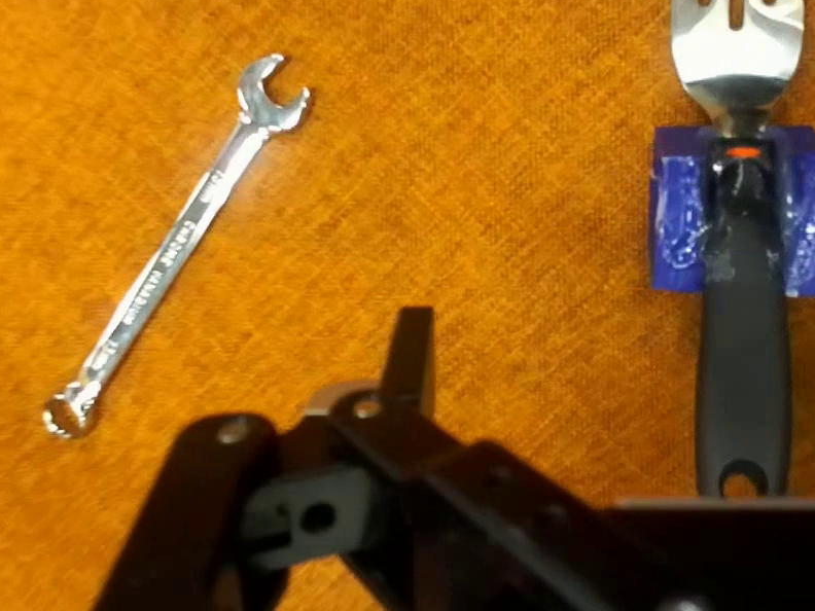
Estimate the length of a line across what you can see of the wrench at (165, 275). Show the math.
Actual size ≈ 15.3 cm
Edges: (70, 437), (271, 98)
Apparent size = √((271 − 70)² + (437 − 98)²) = 394 px
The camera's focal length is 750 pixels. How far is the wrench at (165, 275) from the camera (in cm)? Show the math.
Depth = focal length × actual size / apparent size = 750 × 15.3 / 394 = 29.1 cm
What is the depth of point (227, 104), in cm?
27.4
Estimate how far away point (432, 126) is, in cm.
26.4
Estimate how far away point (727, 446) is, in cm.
20.2
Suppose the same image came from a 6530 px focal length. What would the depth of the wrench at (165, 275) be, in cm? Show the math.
Depth = focal length × actual size / apparent size = 6530 × 15.3 / 394 = 253.6 cm
